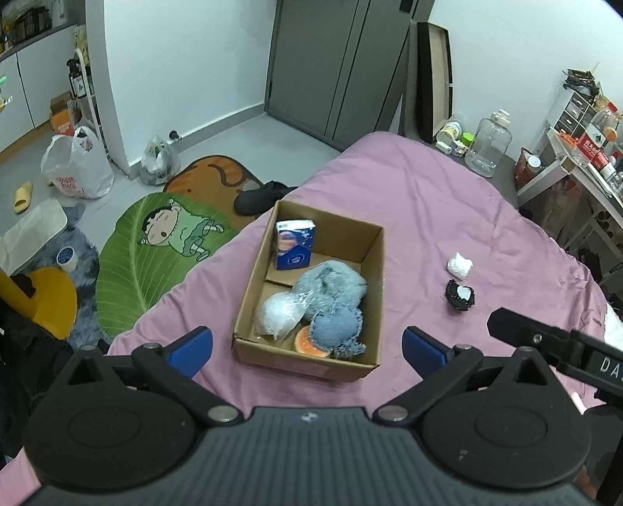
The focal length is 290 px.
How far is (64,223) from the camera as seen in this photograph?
2.915ft

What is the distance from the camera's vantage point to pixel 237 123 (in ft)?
4.83

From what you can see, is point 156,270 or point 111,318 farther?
point 156,270

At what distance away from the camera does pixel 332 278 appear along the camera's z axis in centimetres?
35.9

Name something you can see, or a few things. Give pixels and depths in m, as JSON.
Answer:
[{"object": "blue rectangular tissue pack", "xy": [293, 245], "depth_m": 0.391}, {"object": "fluffy grey-blue plush toy", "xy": [331, 300], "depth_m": 0.346}, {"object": "orange sponge-like slice", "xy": [310, 345], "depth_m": 0.332}, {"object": "pink bedsheet", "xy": [448, 202], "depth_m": 0.588}, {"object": "open brown cardboard box", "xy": [249, 288], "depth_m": 0.310}]

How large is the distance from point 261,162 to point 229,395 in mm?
1187

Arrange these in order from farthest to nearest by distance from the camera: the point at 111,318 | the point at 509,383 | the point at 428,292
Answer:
1. the point at 111,318
2. the point at 428,292
3. the point at 509,383

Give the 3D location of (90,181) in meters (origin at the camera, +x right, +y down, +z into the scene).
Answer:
(-0.899, -0.324, 0.916)

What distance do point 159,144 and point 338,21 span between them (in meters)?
0.98

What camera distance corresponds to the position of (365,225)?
38.7 cm

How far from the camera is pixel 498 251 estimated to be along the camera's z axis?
0.53m

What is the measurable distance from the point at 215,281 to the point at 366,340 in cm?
21.8

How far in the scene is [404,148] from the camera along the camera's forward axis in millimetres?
675

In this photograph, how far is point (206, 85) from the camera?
3.744 ft

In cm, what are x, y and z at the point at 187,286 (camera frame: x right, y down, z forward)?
(-16.9, 3.7, 37.9)

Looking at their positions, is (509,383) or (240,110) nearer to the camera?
(509,383)

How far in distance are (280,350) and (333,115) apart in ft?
4.59

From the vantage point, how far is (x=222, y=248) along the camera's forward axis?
1.441 feet
